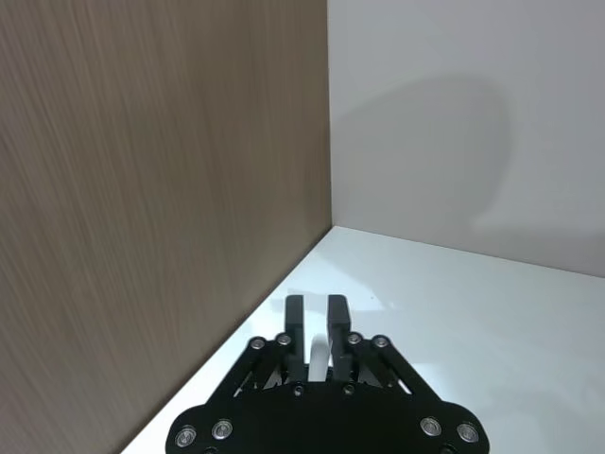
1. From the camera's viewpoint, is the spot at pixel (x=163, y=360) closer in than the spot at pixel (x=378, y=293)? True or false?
true
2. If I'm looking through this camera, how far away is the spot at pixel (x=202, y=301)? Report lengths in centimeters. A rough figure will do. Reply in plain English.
40cm, roughly.
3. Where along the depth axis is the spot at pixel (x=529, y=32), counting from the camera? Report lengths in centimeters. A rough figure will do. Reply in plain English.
43cm from the camera.
